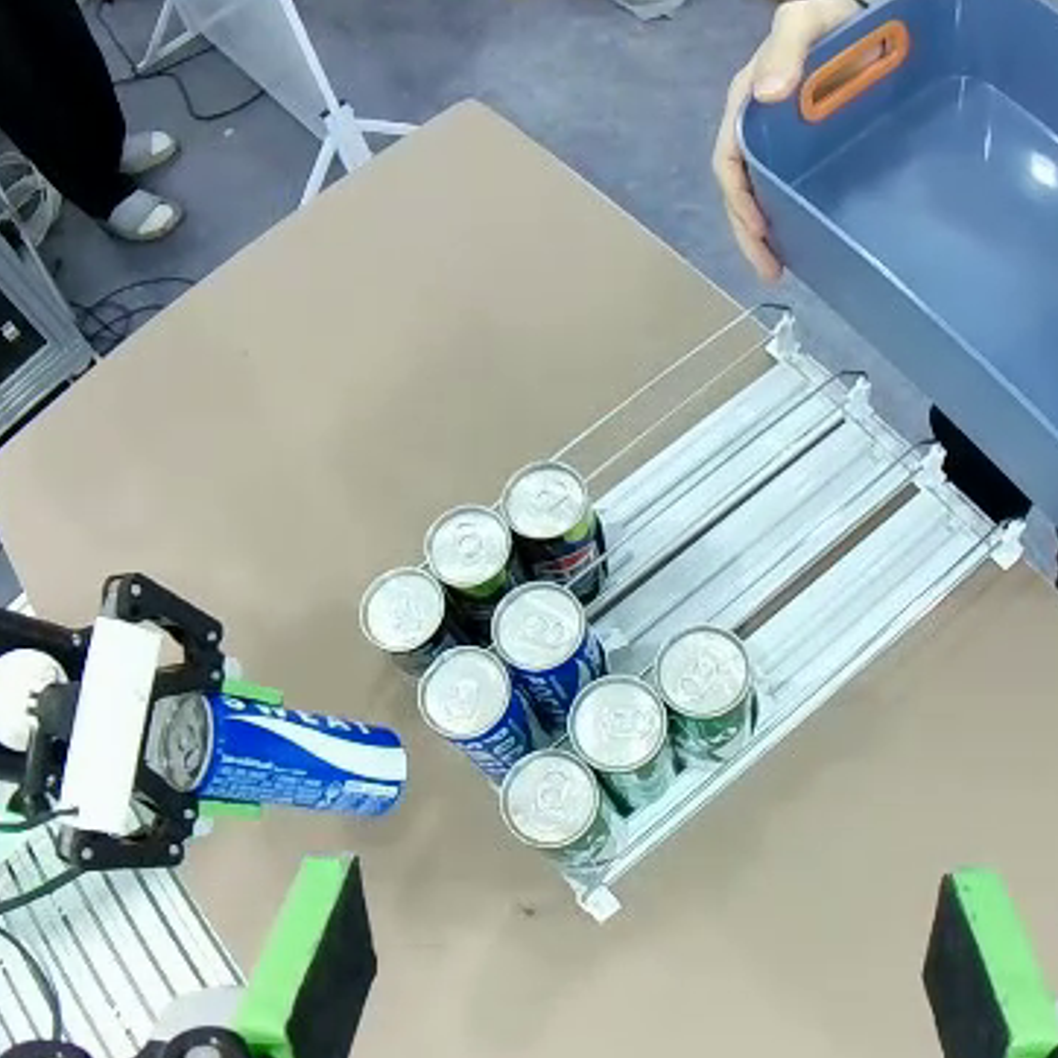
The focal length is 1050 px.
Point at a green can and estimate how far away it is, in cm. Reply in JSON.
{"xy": [708, 688], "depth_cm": 54.7}
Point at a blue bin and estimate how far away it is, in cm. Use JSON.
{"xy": [1015, 211], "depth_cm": 55.5}
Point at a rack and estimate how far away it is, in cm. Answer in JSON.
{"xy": [781, 518], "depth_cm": 72.5}
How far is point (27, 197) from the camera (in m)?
2.185
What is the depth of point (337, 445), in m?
0.798
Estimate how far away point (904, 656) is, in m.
0.685
